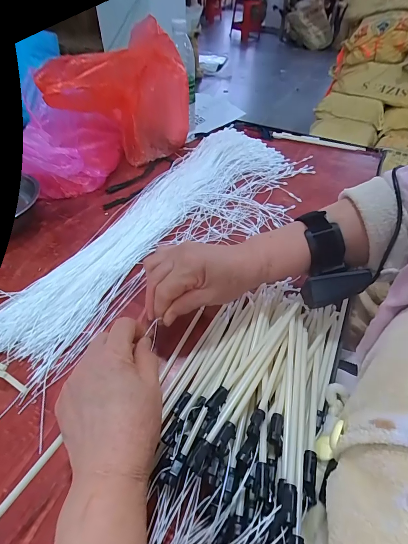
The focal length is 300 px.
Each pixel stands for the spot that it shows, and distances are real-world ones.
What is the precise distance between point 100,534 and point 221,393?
0.434 ft

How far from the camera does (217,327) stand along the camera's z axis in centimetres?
36.9

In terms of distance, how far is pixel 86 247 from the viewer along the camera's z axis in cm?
45.3

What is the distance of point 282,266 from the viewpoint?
318 mm

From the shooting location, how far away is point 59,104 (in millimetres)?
475

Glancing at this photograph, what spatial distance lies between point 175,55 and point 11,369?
1.862 ft

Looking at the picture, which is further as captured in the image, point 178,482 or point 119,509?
point 178,482

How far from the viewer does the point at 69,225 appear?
506 mm

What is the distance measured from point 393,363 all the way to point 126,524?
0.19m

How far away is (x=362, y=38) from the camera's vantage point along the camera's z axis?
6.058 ft

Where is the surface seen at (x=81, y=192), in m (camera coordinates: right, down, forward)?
(-0.230, -0.148, 0.563)

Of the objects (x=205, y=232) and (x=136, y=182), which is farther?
(x=136, y=182)

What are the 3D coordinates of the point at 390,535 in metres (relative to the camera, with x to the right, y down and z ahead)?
(0.078, 0.110, 0.125)

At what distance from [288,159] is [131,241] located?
39.8cm

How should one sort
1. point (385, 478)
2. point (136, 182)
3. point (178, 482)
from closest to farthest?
point (385, 478) → point (178, 482) → point (136, 182)

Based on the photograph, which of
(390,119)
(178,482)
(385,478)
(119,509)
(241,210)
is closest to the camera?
(385,478)

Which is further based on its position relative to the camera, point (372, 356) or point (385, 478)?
point (372, 356)

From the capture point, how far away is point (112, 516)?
0.564 feet

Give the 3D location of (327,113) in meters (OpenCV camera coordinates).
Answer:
(0.822, -1.058, 2.003)

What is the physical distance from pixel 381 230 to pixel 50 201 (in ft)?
1.73

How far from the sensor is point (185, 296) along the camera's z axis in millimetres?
310

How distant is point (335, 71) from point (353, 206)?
2.22 m

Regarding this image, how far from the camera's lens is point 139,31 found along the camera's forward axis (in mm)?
490
